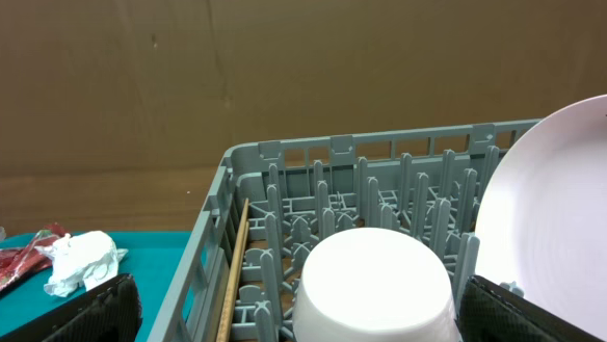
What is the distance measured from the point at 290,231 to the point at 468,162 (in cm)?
25.2

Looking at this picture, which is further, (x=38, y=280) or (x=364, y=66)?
(x=364, y=66)

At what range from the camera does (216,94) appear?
58.4 cm

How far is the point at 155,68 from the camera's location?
0.563 m

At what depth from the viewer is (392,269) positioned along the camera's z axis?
0.225 metres

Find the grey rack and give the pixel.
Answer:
(333, 150)

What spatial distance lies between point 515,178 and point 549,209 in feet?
0.107

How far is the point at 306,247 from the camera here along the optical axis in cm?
35.1

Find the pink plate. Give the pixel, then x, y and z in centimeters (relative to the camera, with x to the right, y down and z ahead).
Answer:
(561, 222), at (17.9, 3.6, 23.4)

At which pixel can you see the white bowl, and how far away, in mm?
(374, 285), 215 mm

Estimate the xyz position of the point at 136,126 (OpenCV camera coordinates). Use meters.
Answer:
(-0.306, -0.082, 0.610)

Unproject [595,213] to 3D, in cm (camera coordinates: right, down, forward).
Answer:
(18.5, 2.7, 21.5)

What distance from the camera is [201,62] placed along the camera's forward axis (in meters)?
0.560

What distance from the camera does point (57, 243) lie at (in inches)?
14.75

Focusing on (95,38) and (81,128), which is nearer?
(95,38)

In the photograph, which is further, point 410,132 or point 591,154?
point 410,132

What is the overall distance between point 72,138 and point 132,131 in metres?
0.121

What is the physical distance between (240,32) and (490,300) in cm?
54.4

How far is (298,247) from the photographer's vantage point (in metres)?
0.348

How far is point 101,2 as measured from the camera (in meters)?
0.518
